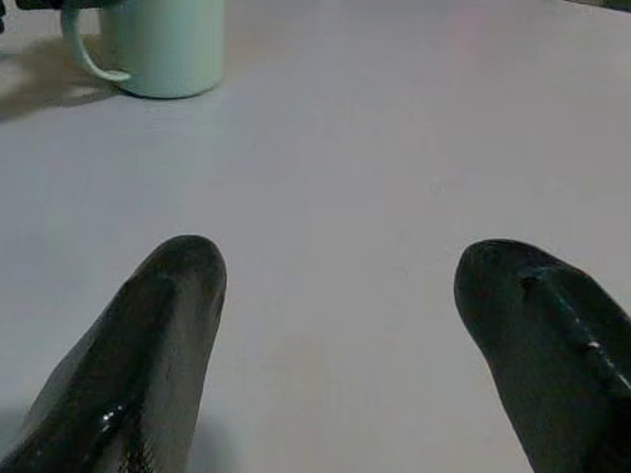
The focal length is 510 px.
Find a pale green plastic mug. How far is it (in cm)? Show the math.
Pixel: (162, 34)
Edges: (64, 10), (223, 19)
Size in pixels = √((223 - 64)² + (19 - 10)²) = 159 px
Physical size ≈ 9.1 cm
Depth = focal length × physical size / size in pixels = 510 × 9.1 / 159 = 29.2 cm
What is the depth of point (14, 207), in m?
0.219
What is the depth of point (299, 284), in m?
0.201
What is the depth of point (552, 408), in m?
0.071
